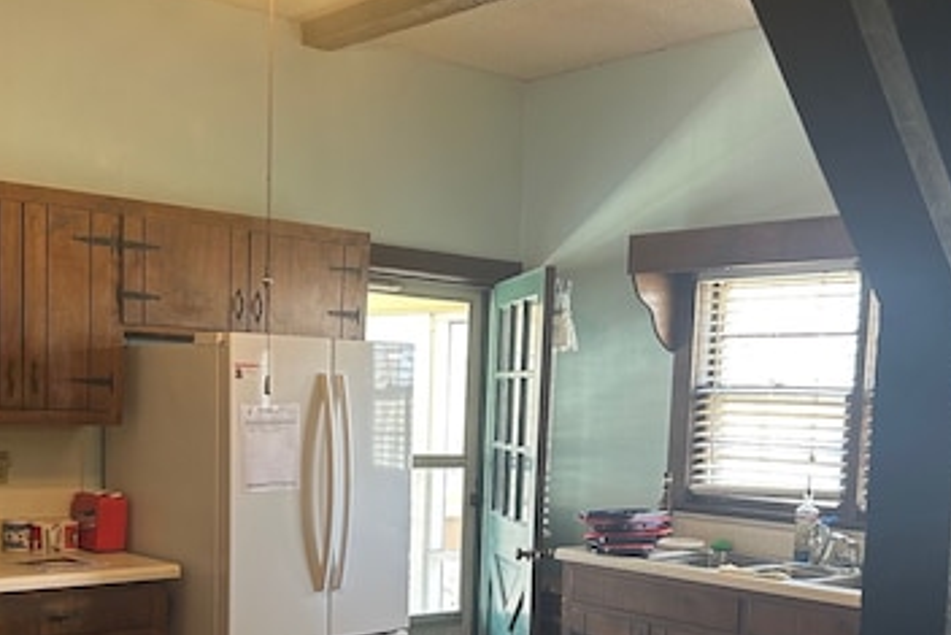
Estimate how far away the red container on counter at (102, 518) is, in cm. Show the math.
Edge pixels: (99, 490), (99, 554)
Physical size ≈ 21.8 cm
Size in pixels = 554 − 490 = 64 px
Focal length ≈ 1260 px
Distance from the camera = focal length × physical size / size in pixels = 1260 × 21.8 / 64 = 429.2 cm
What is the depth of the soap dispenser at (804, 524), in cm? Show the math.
Edge pixels: (809, 486), (805, 563)
Physical size ≈ 27.5 cm
Size in pixels = √((809 − 805)² + (563 − 486)²) = 77 px
Distance from the camera = focal length × physical size / size in pixels = 1260 × 27.5 / 77 = 450.0 cm
